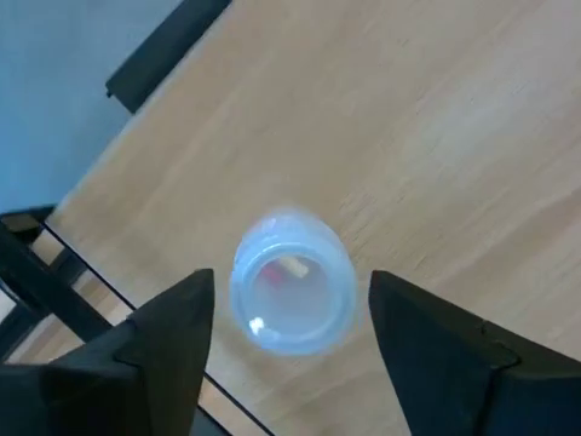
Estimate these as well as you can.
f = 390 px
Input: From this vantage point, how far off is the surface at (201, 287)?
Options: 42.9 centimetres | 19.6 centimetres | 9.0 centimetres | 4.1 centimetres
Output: 9.0 centimetres
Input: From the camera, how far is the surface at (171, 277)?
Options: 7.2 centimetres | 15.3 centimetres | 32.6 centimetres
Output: 15.3 centimetres
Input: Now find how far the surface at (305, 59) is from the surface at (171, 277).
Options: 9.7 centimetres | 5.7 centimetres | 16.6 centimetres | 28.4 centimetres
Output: 9.7 centimetres
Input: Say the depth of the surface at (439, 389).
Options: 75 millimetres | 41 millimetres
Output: 75 millimetres
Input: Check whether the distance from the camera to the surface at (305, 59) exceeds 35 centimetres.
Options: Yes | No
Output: No
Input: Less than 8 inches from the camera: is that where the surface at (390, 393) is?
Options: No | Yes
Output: Yes
